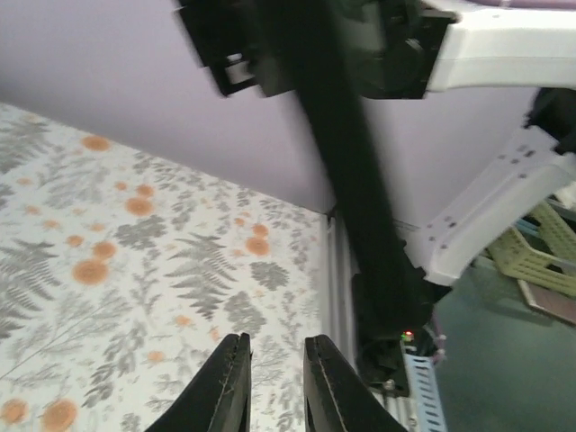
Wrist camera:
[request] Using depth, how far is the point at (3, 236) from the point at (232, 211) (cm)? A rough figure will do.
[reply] 33 centimetres
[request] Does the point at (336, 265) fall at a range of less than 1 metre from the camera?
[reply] yep
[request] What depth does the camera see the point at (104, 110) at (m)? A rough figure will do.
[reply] 0.72 metres
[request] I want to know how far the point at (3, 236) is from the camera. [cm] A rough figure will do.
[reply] 47 centimetres
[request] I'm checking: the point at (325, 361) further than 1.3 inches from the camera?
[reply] yep
